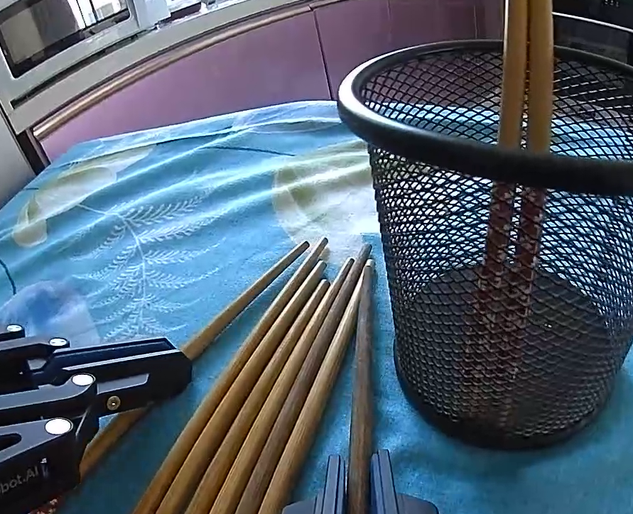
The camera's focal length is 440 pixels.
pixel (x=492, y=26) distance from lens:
1843 mm.
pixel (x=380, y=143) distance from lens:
76 mm.
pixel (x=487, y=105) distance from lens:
125 mm.
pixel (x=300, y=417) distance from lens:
135 mm.
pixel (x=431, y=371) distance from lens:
117 mm.
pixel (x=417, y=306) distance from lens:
107 mm.
